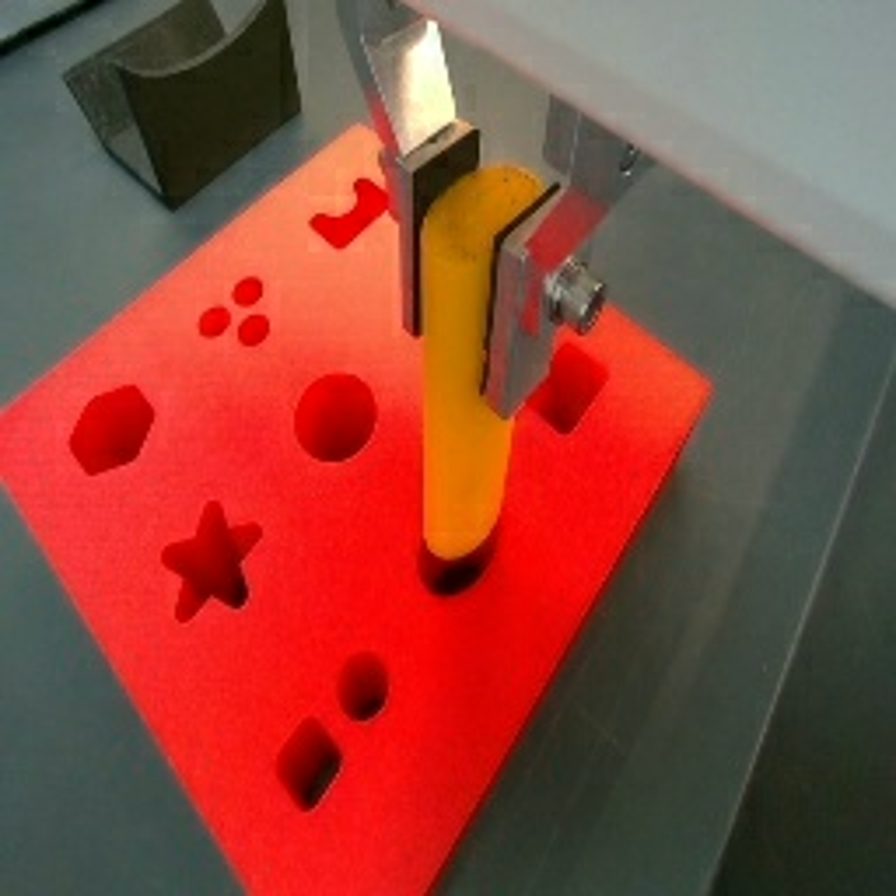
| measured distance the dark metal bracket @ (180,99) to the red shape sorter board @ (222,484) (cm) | 22.7 |
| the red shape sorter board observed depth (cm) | 22.3 |
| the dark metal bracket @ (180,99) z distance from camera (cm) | 34.3 |
